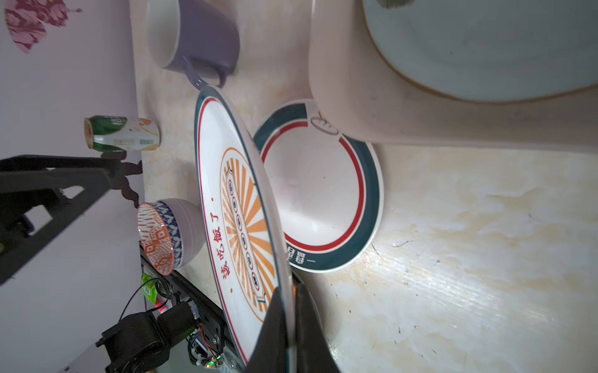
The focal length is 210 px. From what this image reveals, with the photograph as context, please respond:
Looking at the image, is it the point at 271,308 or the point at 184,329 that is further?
the point at 184,329

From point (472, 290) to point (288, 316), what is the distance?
0.179 m

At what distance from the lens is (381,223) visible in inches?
8.11

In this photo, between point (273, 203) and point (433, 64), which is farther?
point (433, 64)

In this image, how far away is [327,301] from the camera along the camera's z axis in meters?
0.254

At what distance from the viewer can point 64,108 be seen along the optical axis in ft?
1.553

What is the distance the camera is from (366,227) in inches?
7.93

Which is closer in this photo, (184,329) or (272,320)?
(272,320)

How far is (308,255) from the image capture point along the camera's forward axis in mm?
248

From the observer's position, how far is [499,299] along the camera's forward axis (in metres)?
0.159

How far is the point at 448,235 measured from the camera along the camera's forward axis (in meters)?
0.173

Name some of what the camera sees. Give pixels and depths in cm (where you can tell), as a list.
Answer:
- bin (355,112)
- green-rimmed plate (323,193): 23.9 cm
- sunburst plate (239,210): 15.7 cm

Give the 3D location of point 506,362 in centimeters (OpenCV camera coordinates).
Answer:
(16.5, 13.3, 16.1)

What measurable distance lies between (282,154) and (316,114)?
6.6 centimetres

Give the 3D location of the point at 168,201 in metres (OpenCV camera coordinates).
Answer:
(-0.205, 0.037, 0.350)

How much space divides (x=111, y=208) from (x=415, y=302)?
0.716 meters

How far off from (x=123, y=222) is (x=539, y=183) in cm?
80.1

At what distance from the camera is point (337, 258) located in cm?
22.2
